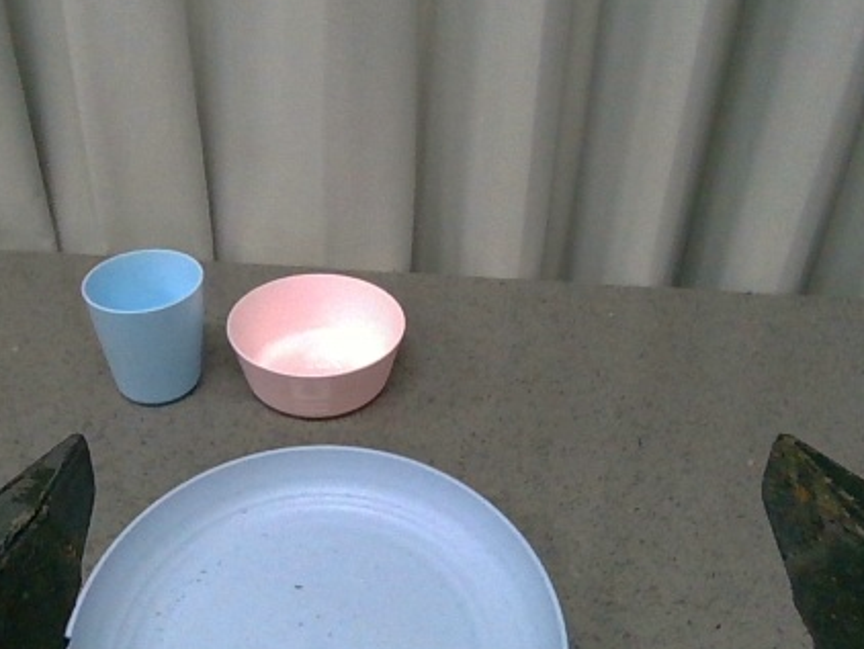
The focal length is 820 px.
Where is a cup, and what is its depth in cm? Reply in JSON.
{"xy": [154, 318], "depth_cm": 50.4}
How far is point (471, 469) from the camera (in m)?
0.494
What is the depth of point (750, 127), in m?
0.630
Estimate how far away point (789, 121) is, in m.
0.606
